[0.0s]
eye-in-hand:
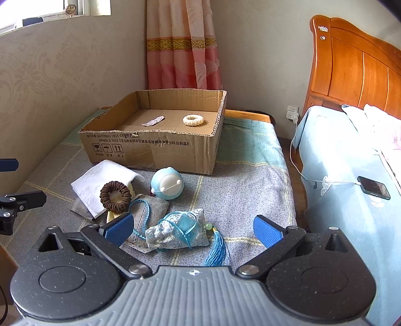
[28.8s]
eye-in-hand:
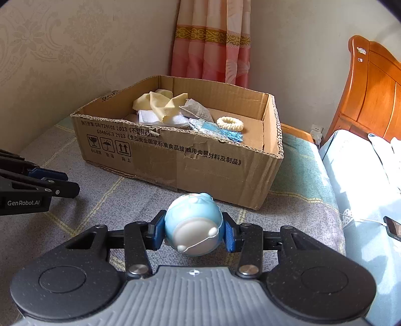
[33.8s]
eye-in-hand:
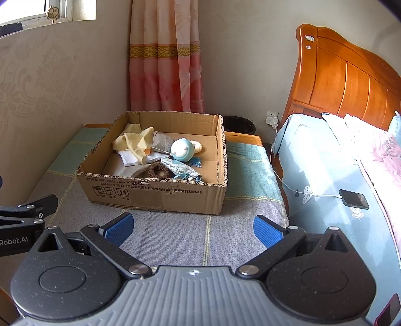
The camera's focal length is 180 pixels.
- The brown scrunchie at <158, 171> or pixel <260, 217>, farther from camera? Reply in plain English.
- Comparing pixel <260, 217> and the brown scrunchie at <158, 171>, the more distant object is the brown scrunchie at <158, 171>.
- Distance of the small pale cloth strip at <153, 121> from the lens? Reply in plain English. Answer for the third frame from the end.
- The small pale cloth strip at <153, 121> has a depth from the camera of 43.2 centimetres.
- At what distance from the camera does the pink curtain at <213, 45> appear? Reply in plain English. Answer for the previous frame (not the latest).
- In camera coordinates, the pink curtain at <213, 45> has a depth of 64.5 centimetres.
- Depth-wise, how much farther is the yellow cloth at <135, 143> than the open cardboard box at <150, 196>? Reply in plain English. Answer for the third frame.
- Relative to the camera, the yellow cloth at <135, 143> is deeper than the open cardboard box at <150, 196> by 10.1 centimetres.
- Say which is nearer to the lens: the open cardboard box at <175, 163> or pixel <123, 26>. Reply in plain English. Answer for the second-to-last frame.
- Weighing the open cardboard box at <175, 163> against pixel <123, 26> for camera distance, the nearer is the open cardboard box at <175, 163>.
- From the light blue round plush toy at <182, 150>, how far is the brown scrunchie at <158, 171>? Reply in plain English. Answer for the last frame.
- In the real scene, the light blue round plush toy at <182, 150> and the brown scrunchie at <158, 171> are separated by 6.3 centimetres, point to point.
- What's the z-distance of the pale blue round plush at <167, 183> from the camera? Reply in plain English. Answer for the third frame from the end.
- The range from the camera to the pale blue round plush at <167, 183> is 24.9 centimetres.
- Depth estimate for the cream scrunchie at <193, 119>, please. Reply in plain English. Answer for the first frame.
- The camera's distance to the cream scrunchie at <193, 119> comes out to 40.9 centimetres.
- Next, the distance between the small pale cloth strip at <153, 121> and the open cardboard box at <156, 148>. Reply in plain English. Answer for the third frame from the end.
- The distance separating the small pale cloth strip at <153, 121> and the open cardboard box at <156, 148> is roughly 17.2 centimetres.
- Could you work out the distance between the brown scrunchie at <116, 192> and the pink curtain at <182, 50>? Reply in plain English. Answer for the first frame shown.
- The distance separating the brown scrunchie at <116, 192> and the pink curtain at <182, 50> is roughly 78.0 centimetres.
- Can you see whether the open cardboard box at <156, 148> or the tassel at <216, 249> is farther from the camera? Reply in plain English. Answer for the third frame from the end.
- Of the pair the open cardboard box at <156, 148> and the tassel at <216, 249>, the one farther out is the open cardboard box.
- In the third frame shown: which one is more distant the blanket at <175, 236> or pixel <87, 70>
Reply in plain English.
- Comparing the blanket at <175, 236> with pixel <87, 70>, the object at greater depth is pixel <87, 70>.
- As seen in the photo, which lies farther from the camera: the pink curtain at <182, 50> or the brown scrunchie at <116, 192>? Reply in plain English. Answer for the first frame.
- As for the pink curtain at <182, 50> and the brown scrunchie at <116, 192>, the farther away is the pink curtain.
